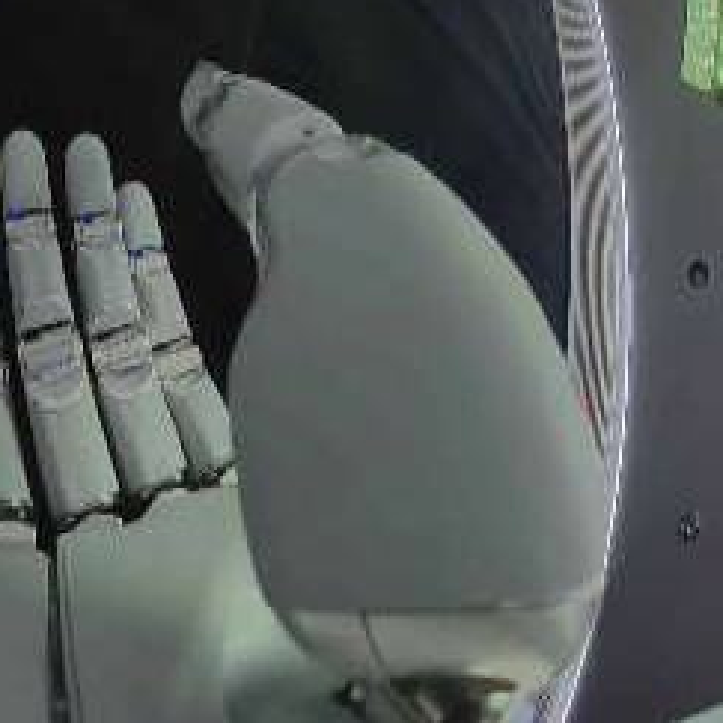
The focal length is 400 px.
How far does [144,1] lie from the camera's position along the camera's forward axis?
474 millimetres

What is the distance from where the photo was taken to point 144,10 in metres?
0.48

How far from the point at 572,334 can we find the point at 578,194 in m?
0.42

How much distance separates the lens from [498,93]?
113.2cm

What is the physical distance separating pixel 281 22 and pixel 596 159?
4.302 feet

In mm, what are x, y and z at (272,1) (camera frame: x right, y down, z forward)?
(-154, -565, 638)

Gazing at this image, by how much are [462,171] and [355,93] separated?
361 mm

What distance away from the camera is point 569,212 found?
1.37 meters

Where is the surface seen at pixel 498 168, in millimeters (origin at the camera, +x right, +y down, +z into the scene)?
(420, -432, 1108)

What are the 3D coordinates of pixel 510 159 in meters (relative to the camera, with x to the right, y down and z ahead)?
(0.481, -0.472, 1.153)

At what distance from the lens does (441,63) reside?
0.96 metres

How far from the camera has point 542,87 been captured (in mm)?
1338

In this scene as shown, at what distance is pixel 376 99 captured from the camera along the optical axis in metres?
0.81

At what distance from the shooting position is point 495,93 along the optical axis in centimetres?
112.0

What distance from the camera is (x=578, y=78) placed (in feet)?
4.67

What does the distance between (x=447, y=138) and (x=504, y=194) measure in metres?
0.26

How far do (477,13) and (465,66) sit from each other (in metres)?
0.24
